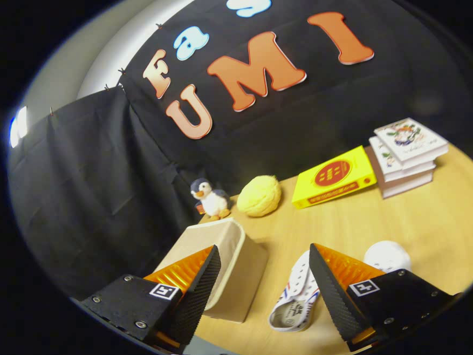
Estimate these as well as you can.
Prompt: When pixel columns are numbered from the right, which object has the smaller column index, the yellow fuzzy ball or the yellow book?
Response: the yellow book

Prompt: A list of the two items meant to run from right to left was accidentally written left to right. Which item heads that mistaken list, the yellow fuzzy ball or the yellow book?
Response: the yellow fuzzy ball

